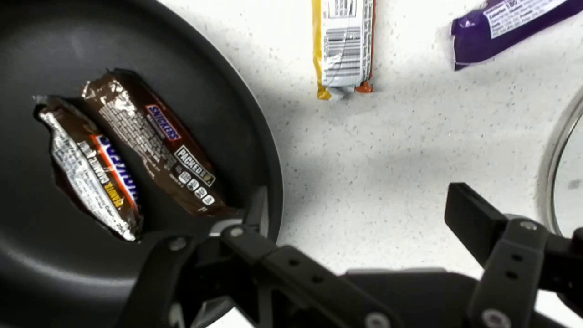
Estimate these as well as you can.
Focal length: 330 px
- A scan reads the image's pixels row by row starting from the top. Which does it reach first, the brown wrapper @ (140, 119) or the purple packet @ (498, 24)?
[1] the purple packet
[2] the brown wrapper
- 1
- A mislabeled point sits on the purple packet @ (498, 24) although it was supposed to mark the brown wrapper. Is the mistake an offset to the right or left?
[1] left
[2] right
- 2
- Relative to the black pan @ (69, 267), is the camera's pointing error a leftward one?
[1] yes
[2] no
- 2
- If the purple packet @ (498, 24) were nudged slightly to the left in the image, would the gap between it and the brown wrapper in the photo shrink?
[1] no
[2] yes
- 2
